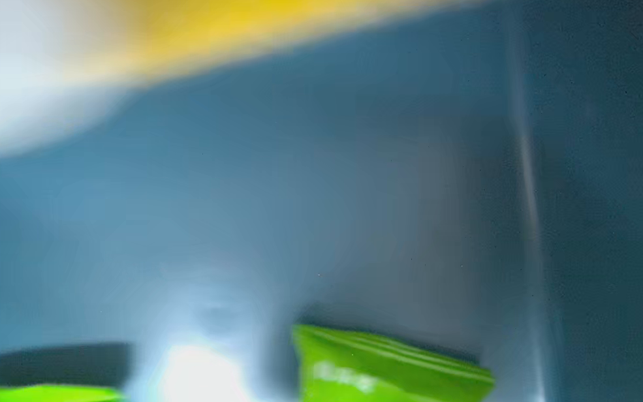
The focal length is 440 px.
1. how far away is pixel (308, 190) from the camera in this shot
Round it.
roughly 14 centimetres
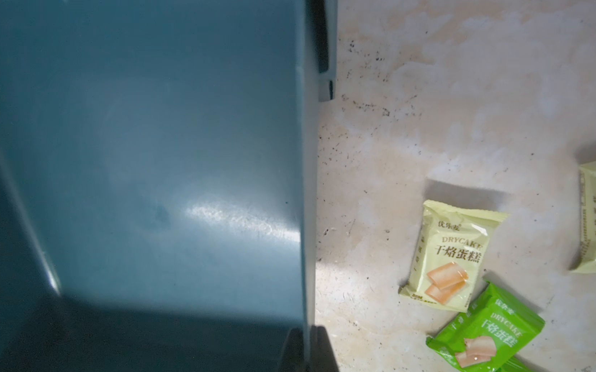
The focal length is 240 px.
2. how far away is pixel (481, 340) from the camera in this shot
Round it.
roughly 18 centimetres
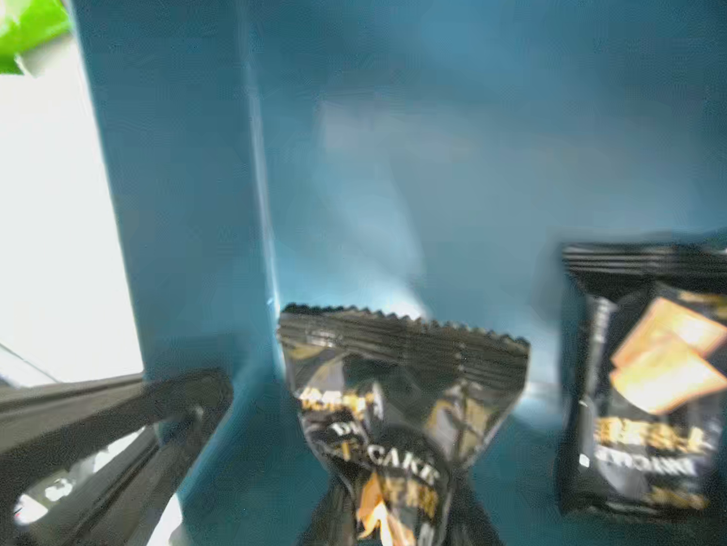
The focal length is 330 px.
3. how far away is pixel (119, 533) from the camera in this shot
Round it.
roughly 10 centimetres
